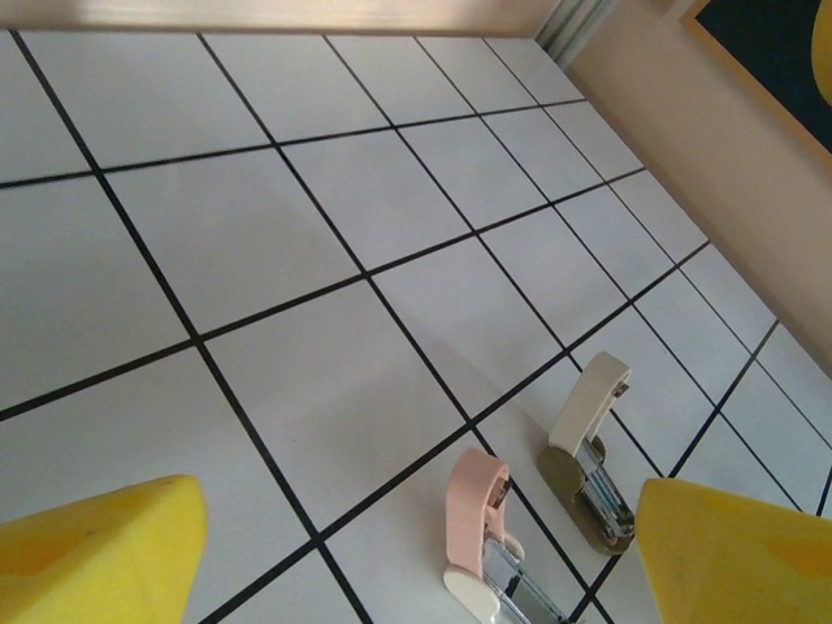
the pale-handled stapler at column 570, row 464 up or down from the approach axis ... down
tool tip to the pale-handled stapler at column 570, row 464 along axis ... 130 millimeters
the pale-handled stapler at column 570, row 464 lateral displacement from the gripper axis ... right: 77 millimeters
